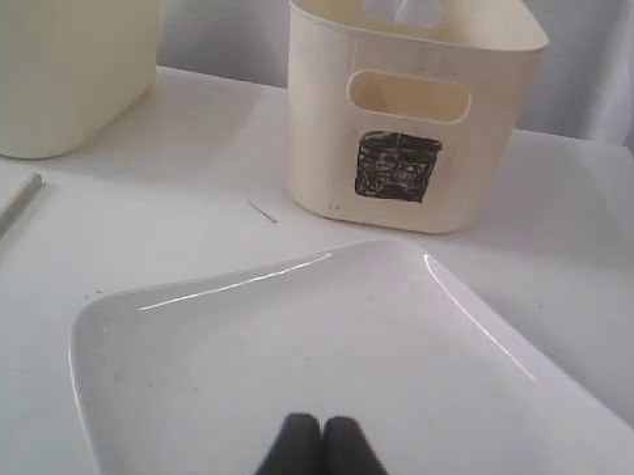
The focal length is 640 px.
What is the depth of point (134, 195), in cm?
48.4
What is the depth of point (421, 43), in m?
0.350
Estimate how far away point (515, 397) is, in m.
0.358
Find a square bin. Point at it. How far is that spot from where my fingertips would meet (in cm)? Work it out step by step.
Where the fingertips would meet: at (330, 465), depth ≈ 12.0 cm
Square bin: at (410, 119), depth ≈ 39.3 cm
Forward = object depth - fingertip depth = 39.3 - 12.0 = 27.3 cm
Right of the fingertips ≈ 5.2 cm
Down from the fingertips ≈ -13.4 cm
Straight-line distance = √(forward² + right² + down²) = √(27.3² + 5.2² + (-13.4)²) = 30.9 cm
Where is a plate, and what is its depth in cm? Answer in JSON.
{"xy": [430, 355], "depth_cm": 37.7}
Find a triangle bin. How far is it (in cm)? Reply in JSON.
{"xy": [22, 66], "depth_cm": 43.8}
